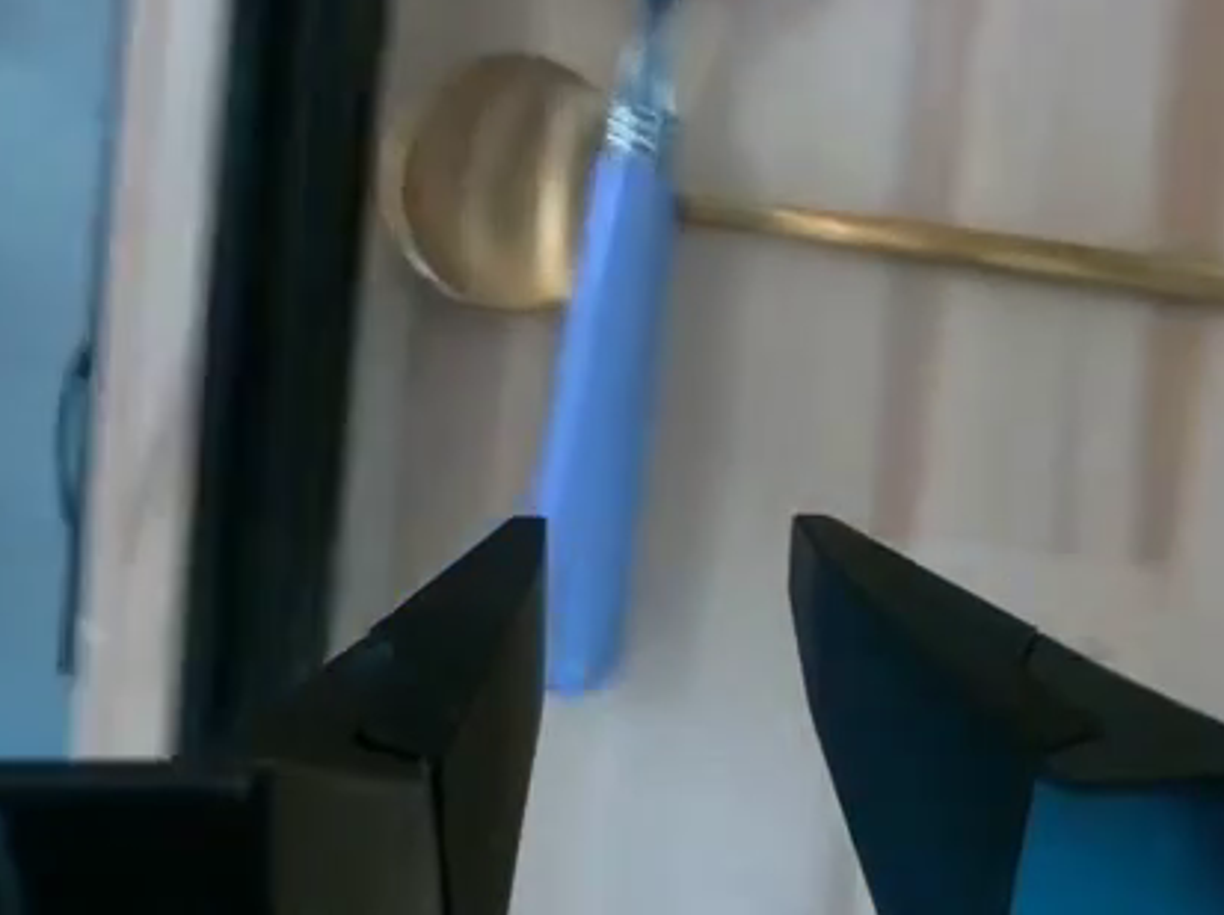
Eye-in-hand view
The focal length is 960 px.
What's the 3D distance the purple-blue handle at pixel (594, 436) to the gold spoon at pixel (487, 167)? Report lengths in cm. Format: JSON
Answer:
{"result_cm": 4.2}
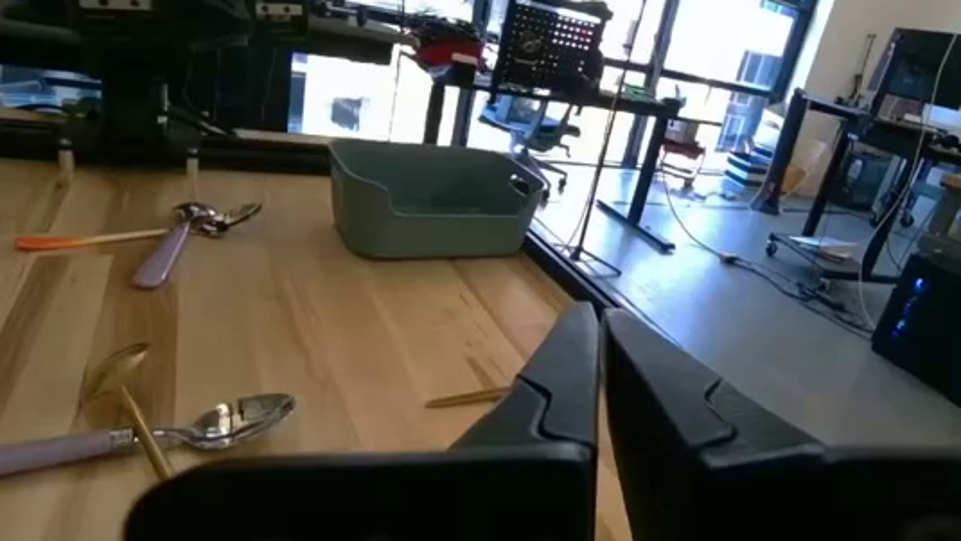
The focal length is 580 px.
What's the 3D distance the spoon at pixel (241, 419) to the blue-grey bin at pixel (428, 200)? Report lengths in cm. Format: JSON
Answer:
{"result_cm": 38.6}
